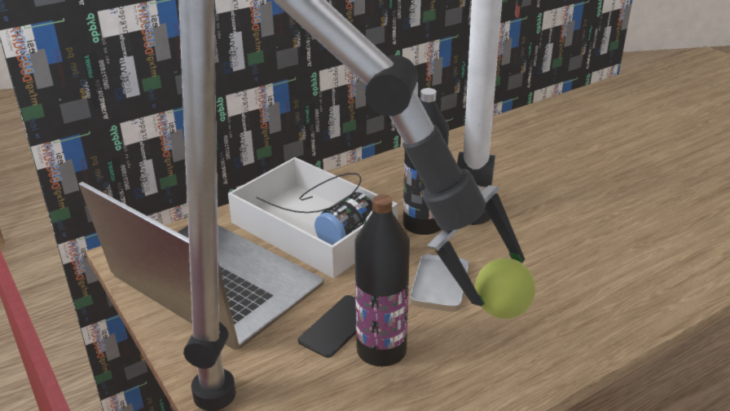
Depth-wise, which is further back, the bottle at (381,286) or the jar at (343,218)? Answer in a sentence.
=> Comparing the jar at (343,218) and the bottle at (381,286), the more distant object is the jar.
Order pixel (28,87) and pixel (236,318) by distance to the camera: which is closest? Answer in a sentence.
=> Comparing how far pixel (28,87) and pixel (236,318) are from the camera, the nearer is pixel (236,318).
Between pixel (284,196) and the laptop at (166,268), which is nearer the lens? Answer in a sentence.
=> Of the laptop at (166,268) and pixel (284,196), the camera is closer to the laptop at (166,268).
